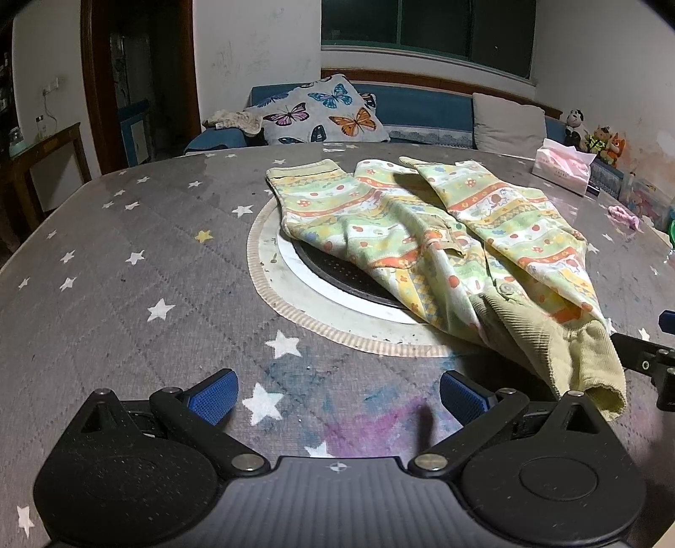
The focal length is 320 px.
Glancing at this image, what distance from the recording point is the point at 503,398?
9.4 centimetres

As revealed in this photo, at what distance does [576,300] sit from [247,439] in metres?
0.23

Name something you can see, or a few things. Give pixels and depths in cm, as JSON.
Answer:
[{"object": "collar", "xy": [549, 346], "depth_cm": 13.5}, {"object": "round grey star-print table", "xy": [127, 261], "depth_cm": 26.3}, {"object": "round inset burner plate", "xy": [338, 278], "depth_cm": 25.5}]

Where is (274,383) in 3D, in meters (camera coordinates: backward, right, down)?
(-0.176, -0.038, 0.050)

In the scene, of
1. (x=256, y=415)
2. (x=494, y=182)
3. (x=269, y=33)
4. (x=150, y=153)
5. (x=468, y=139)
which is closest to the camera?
(x=256, y=415)

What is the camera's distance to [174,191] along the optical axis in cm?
38.9

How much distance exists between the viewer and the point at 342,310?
22.4 centimetres

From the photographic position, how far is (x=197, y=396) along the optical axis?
0.11 metres

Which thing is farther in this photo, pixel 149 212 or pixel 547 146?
pixel 547 146

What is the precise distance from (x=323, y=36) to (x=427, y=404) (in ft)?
8.93

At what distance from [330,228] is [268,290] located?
84 millimetres

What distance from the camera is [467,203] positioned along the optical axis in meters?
0.34

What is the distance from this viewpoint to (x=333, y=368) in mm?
185

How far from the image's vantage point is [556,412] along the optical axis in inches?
2.92

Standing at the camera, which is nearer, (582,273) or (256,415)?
(256,415)

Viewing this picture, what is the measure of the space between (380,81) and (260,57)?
827mm

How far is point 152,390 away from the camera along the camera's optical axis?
0.16m

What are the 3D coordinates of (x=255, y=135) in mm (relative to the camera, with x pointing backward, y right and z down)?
(-1340, -412, -787)
